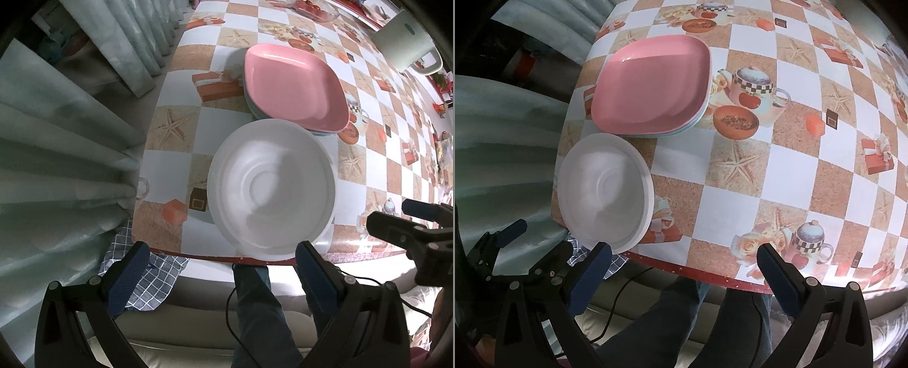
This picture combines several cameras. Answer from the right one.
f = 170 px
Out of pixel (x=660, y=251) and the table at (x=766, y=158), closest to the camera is the table at (x=766, y=158).
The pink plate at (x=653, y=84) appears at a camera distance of 200 mm.
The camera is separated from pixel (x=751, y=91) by 182 mm.
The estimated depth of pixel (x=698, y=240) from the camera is 211 mm.
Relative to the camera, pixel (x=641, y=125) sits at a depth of 193 mm.
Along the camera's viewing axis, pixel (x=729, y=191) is 201 mm out.
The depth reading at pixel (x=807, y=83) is 159 mm.
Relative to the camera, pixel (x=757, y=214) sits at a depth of 194 mm.
